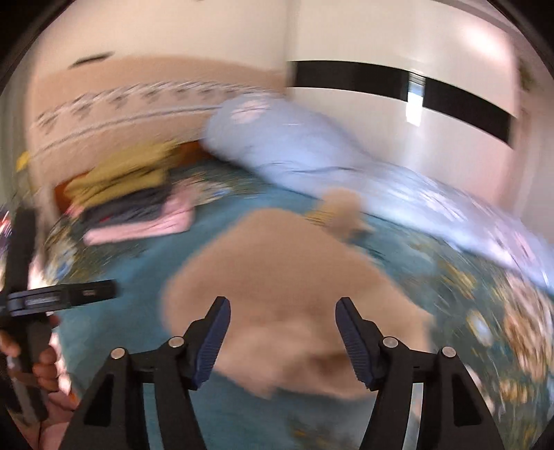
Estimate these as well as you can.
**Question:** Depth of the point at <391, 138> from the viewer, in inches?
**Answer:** 54.8 in

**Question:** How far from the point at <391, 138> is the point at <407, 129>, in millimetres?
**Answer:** 163 mm

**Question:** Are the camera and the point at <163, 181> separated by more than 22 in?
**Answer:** Nope

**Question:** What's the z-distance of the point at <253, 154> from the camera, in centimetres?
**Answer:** 79.1 cm

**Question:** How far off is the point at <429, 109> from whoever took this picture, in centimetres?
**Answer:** 108.2 cm

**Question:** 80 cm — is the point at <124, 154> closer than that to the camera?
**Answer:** Yep

